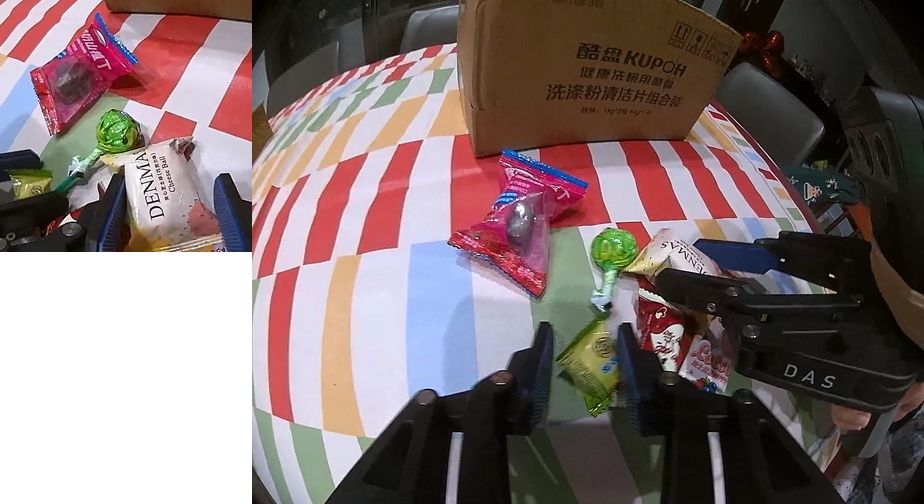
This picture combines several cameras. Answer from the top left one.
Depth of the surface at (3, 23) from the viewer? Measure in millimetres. It's roughly 275 millimetres from the lens.
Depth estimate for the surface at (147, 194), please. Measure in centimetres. Roughly 10.8 centimetres from the viewpoint.
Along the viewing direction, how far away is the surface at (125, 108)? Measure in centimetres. 16.6 centimetres.
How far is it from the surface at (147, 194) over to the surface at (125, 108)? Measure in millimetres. Somewhere around 71 millimetres.
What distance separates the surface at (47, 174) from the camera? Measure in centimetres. Estimated at 13.9 centimetres.
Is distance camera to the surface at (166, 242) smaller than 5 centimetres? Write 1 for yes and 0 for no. 0
